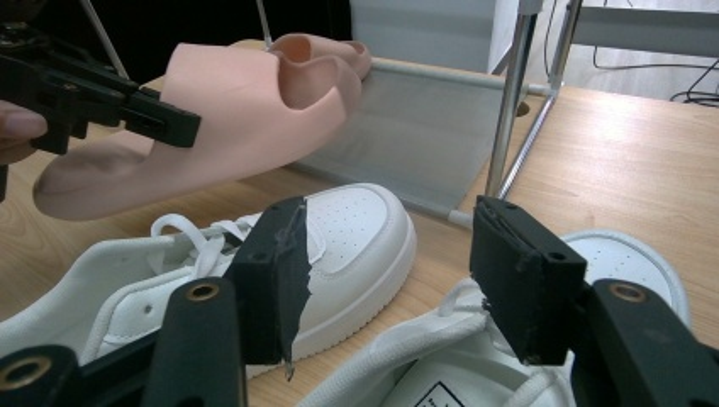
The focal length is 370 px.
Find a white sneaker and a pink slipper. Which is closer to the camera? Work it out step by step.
White sneaker: pixel (348, 245), depth ~ 22.7 cm
Pink slipper: pixel (302, 46), depth ~ 47.0 cm
Comparison: 22.7 < 47.0
Answer: white sneaker
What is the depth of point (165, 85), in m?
0.234
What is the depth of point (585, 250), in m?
0.207
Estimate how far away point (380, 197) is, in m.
0.257
